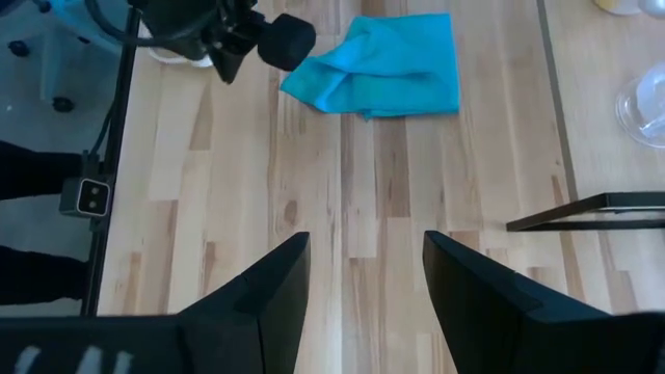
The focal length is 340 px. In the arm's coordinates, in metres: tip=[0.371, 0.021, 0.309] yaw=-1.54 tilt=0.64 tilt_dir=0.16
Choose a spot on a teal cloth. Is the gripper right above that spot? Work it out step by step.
Teal cloth: at (384, 76)
Going straight down, the gripper lands at: (373, 272)
Gap right in the image ~ 0.022 m
Gap up in the image ~ 0.253 m
Image right, in the arm's axes = (cos(yaw), sin(yaw)) = (cos(-1.54), sin(-1.54)) = (0.031, -1.000)
Image up, in the arm's axes = (-sin(yaw), cos(yaw)) = (1.000, 0.031)
Move = gap right * image right + gap up * image up = 0.022 * (0.031, -1.000) + 0.253 * (1.000, 0.031) = (0.254, -0.014) m
Target = tip + move = (0.371, 0.021) + (0.254, -0.014) = (0.625, 0.007) m
Distance to move = sqrt(0.254**2 + (-0.014)**2) = 0.254 m
Lined up (within 0.02 m)? 0.254 >= 0.02, so no
